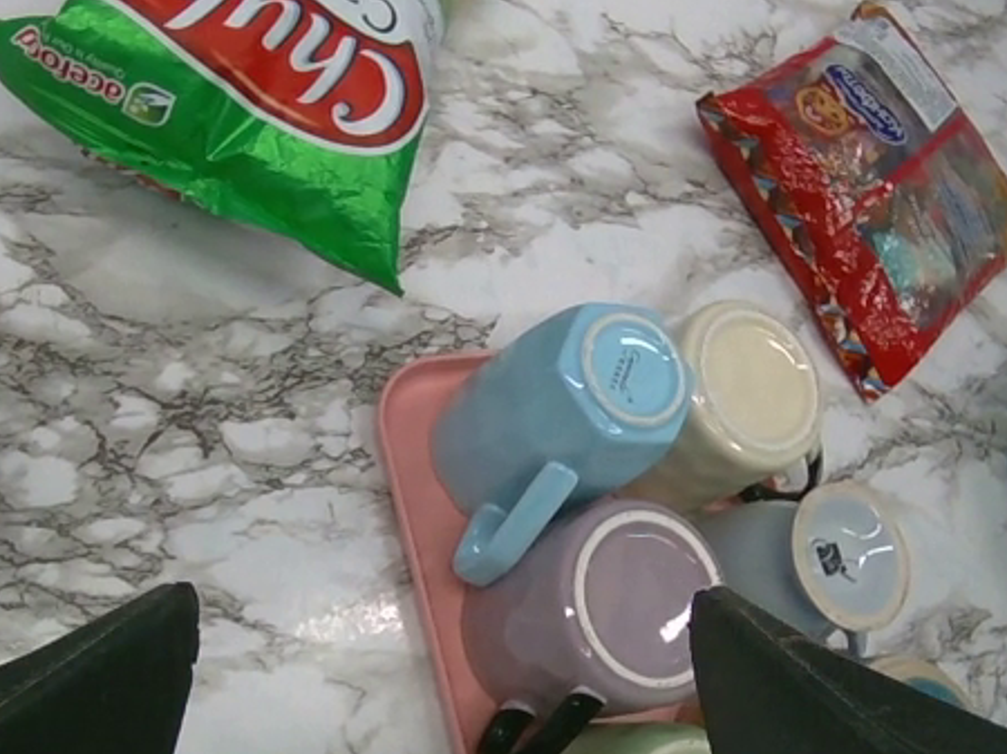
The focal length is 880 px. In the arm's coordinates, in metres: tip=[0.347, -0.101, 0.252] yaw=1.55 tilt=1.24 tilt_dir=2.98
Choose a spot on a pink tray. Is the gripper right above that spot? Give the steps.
Pink tray: pixel (430, 522)
Going straight down, the gripper lands at: (236, 719)
Gap right in the picture: about 0.078 m
Gap up in the picture: about 0.092 m
Picture right, in the arm's axes = (cos(yaw), sin(yaw)) = (cos(1.55), sin(1.55)) = (0.021, 1.000)
Picture up, in the arm's axes = (-sin(yaw), cos(yaw)) = (-1.000, 0.021)
Move = gap right * picture right + gap up * picture up = 0.078 * (0.021, 1.000) + 0.092 * (-1.000, 0.021) = (-0.090, 0.080) m
New position = tip + move = (0.347, -0.101) + (-0.090, 0.080) = (0.257, -0.021) m
Distance to move = sqrt((-0.090)^2 + 0.080^2) = 0.120 m
Lined up (within 0.02 m)? 0.120 >= 0.02, so no
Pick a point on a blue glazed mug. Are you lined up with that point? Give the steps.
Blue glazed mug: pixel (573, 410)
Going straight down, the gripper lands at: (236, 719)
Gap right in the picture: about 0.097 m
Gap up in the picture: about 0.106 m
Picture right, in the arm's axes = (cos(yaw), sin(yaw)) = (cos(1.55), sin(1.55)) = (0.021, 1.000)
Picture up, in the arm's axes = (-sin(yaw), cos(yaw)) = (-1.000, 0.021)
Move = gap right * picture right + gap up * picture up = 0.097 * (0.021, 1.000) + 0.106 * (-1.000, 0.021) = (-0.104, 0.099) m
New position = tip + move = (0.347, -0.101) + (-0.104, 0.099) = (0.243, -0.002) m
Distance to move = sqrt((-0.104)^2 + 0.099^2) = 0.144 m
Lined up (within 0.02 m)? 0.144 >= 0.02, so no
